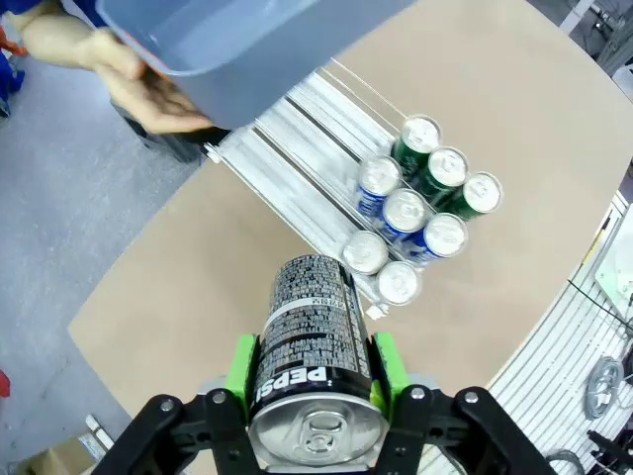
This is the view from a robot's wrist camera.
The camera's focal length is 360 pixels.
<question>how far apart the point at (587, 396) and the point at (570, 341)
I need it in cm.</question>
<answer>about 16 centimetres</answer>
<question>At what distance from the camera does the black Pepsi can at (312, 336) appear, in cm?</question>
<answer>about 12 centimetres</answer>
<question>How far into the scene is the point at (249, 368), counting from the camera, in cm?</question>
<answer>about 12 centimetres</answer>
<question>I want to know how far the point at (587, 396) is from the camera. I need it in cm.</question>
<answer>about 60 centimetres</answer>
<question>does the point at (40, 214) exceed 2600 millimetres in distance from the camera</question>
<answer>nope</answer>
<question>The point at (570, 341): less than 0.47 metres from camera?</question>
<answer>nope</answer>
